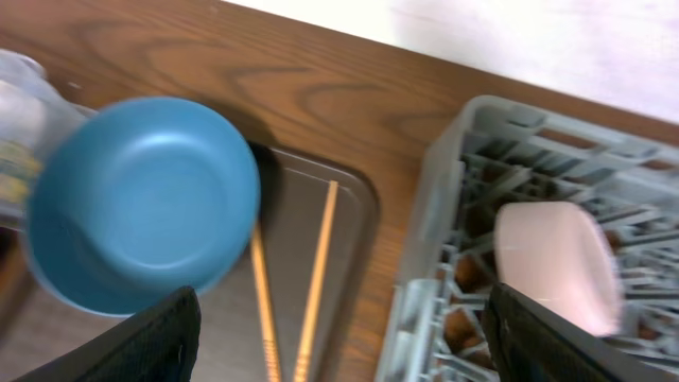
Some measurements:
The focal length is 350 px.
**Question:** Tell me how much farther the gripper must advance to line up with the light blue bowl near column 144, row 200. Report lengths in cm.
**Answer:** around 24.0 centimetres

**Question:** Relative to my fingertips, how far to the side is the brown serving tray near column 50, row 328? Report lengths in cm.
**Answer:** left by 26.1 centimetres

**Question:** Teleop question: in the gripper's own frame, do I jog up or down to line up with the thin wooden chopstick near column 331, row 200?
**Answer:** down

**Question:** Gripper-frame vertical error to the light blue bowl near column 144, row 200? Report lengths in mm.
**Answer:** down by 84 millimetres

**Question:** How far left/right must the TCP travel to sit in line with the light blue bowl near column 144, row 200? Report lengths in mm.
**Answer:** left by 197 millimetres

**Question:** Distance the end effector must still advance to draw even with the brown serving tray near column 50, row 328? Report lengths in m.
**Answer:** around 0.156 metres

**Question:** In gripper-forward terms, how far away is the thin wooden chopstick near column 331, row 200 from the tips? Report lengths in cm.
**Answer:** around 25.0 centimetres

